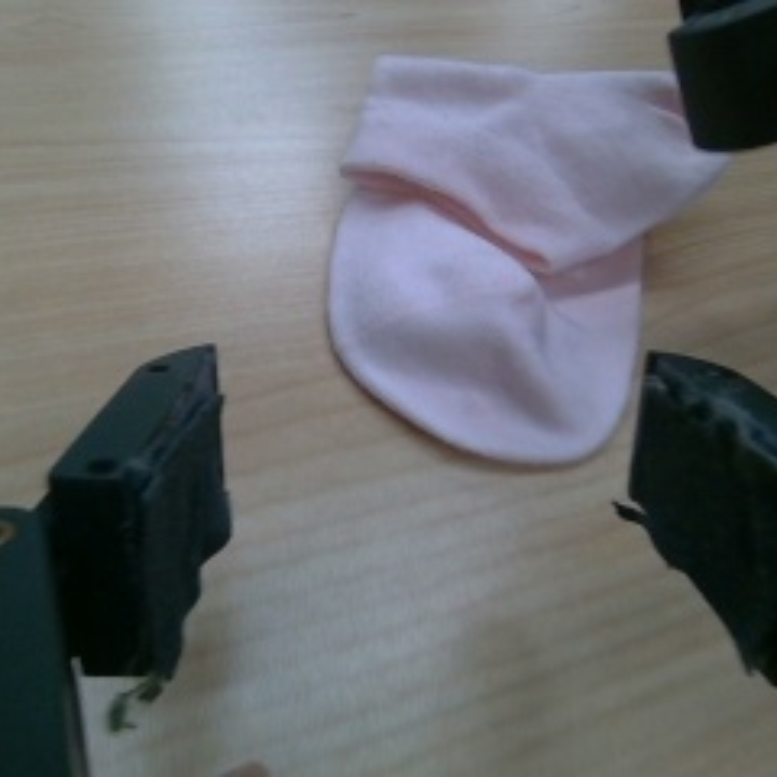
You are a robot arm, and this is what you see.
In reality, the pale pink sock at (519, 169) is 0.076 m wide.
